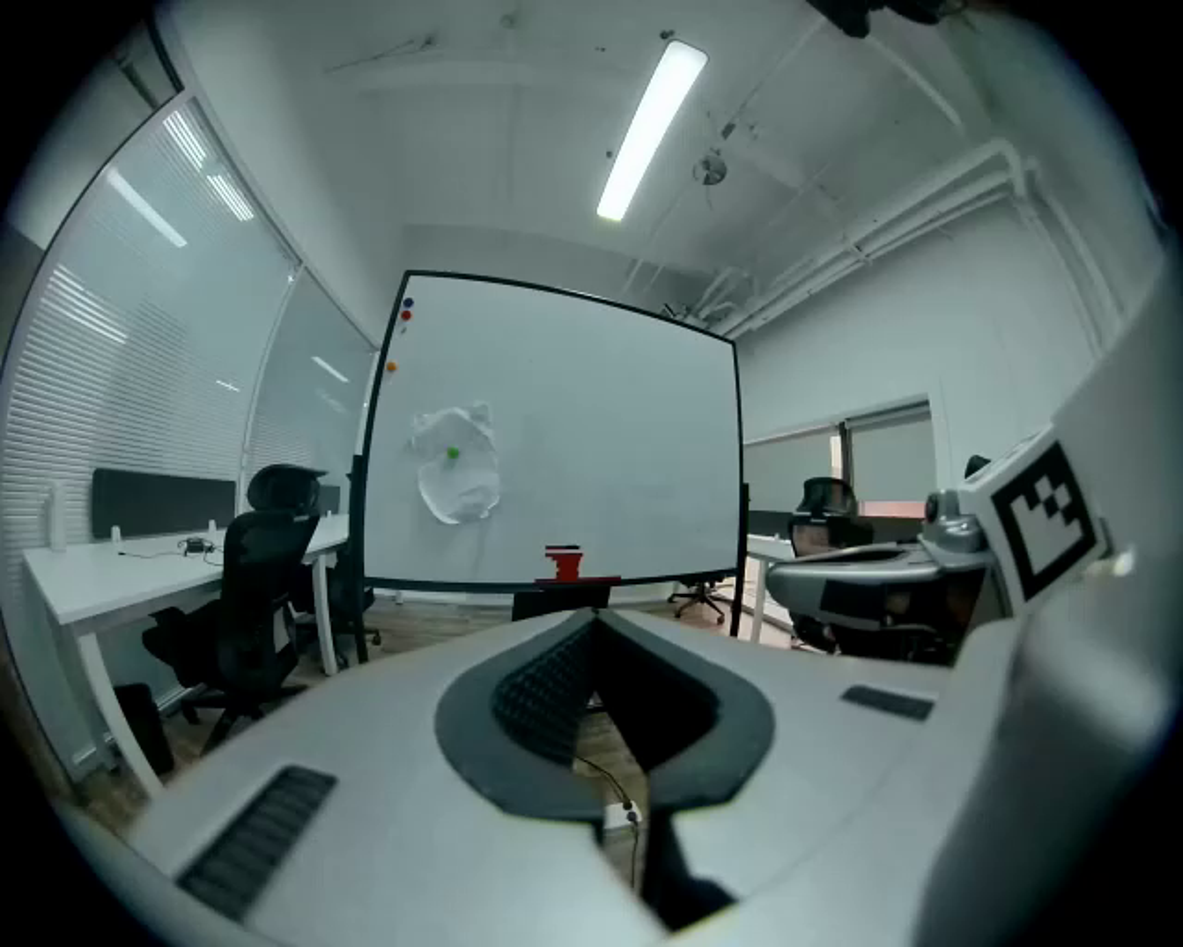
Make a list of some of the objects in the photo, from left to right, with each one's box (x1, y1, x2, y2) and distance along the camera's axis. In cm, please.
whiteboard: [360, 272, 741, 590]; 81.9 cm
crumpled white paper: [410, 401, 501, 525]; 67.4 cm
red plastic object: [545, 551, 584, 583]; 74.5 cm
black office chair: [667, 579, 726, 625]; 266.7 cm
window blind: [743, 429, 835, 512]; 262.6 cm
white desk: [747, 535, 795, 644]; 187.2 cm
black office chair: [789, 477, 872, 653]; 117.0 cm

